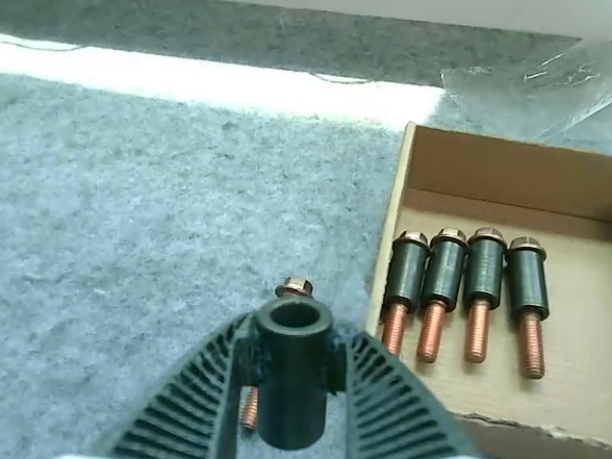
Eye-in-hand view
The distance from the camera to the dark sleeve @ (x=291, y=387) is 4.5 in.
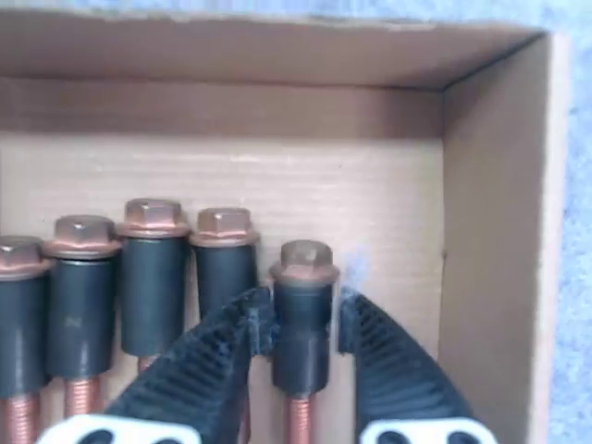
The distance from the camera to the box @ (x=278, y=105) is 5.2 in.
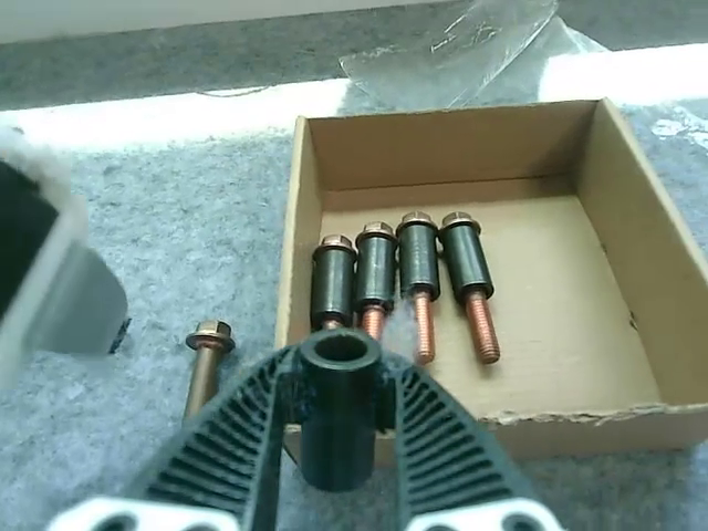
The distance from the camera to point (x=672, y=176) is 11.0 in.
